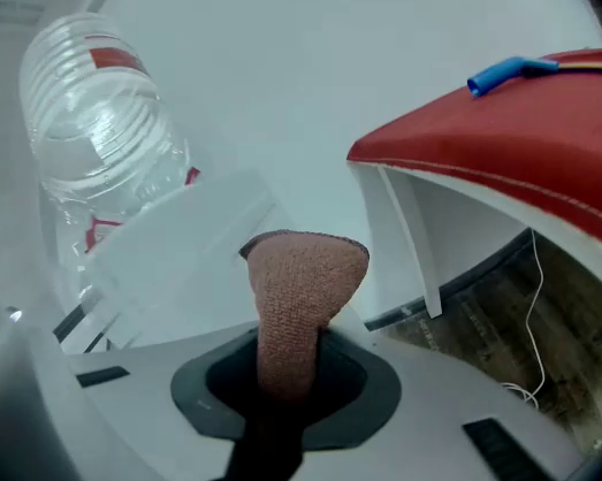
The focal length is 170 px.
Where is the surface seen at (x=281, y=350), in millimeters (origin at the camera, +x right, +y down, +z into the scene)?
(-9, 51, 73)

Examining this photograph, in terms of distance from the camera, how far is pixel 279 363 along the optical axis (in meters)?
0.073

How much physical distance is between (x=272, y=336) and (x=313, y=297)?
27 millimetres

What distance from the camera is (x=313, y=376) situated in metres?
0.077

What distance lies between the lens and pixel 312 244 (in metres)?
0.094

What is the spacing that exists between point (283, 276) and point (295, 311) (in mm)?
18

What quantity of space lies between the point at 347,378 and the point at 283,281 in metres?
0.054

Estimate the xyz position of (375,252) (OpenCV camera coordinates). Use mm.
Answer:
(222, 36, 498)

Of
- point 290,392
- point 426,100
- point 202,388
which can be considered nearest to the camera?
point 202,388

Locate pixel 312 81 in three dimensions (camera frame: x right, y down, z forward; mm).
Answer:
(33, -374, 321)

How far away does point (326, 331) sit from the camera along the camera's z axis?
8.3 centimetres

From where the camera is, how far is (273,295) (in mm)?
82

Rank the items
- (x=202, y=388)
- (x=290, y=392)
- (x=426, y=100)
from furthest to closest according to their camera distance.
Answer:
(x=426, y=100)
(x=290, y=392)
(x=202, y=388)

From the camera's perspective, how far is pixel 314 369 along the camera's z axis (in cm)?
7.8

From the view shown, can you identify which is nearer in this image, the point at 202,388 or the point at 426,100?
the point at 202,388

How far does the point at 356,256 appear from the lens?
0.095 m

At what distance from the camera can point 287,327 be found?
7.5cm

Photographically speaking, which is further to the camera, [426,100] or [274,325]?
[426,100]

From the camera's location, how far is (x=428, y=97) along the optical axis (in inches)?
12.59

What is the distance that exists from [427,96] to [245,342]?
0.610m

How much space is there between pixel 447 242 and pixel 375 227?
246 millimetres
